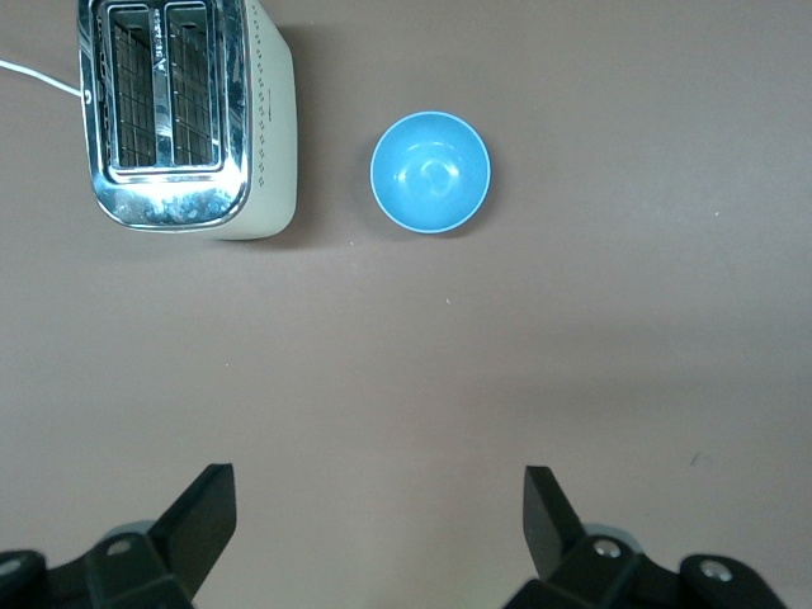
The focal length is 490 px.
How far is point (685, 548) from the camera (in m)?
0.630
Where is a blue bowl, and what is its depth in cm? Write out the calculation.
Pixel: (429, 171)
Opposite edges: (430, 112), (430, 232)
Size in the image = 232 − 112 = 120 px
True size ≈ 13.6 cm
Distance = focal length × true size / size in the image = 490 × 13.6 / 120 = 55.5 cm
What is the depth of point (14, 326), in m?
0.651
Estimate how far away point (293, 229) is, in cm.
62.1
